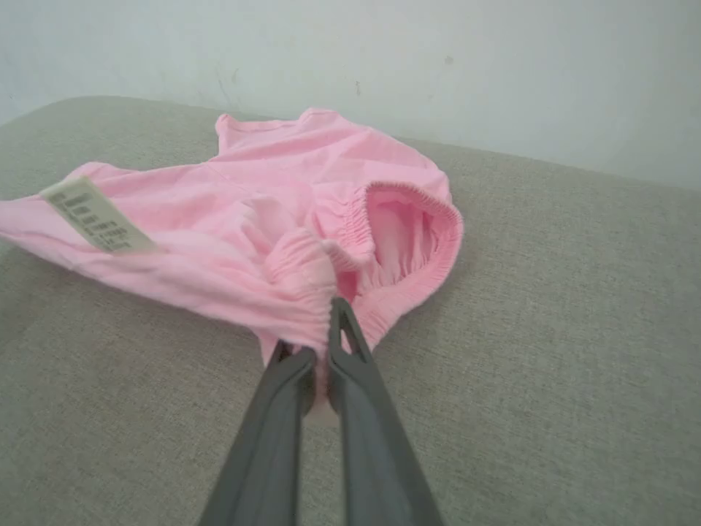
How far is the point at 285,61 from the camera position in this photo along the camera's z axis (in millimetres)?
540

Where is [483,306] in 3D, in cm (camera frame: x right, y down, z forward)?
(7.9, 2.6, 22.2)

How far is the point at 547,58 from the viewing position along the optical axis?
0.415 meters

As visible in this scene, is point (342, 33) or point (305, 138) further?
point (342, 33)

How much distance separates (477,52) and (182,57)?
1.624ft

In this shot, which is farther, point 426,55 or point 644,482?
point 426,55

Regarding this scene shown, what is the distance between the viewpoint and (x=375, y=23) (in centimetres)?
45.7

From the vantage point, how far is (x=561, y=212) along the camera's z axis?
293 mm

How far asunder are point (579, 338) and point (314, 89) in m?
0.501

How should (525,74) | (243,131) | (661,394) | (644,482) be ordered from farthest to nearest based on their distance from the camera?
(525,74) → (243,131) → (661,394) → (644,482)

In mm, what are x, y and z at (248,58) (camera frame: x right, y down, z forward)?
(-164, -329, 562)

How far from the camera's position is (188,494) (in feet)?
0.512

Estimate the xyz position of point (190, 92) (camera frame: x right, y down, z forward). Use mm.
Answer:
(-305, -325, 658)

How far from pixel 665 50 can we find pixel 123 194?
533 millimetres

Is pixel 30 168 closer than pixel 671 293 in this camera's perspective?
No

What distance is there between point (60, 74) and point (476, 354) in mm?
1066

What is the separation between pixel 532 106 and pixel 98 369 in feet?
1.698

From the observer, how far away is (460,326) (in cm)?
21.1

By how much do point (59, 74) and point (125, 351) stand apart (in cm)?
94.5

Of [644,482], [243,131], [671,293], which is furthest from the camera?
[243,131]

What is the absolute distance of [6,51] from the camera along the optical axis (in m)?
0.796

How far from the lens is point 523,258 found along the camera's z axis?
25.2 cm

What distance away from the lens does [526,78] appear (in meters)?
0.437
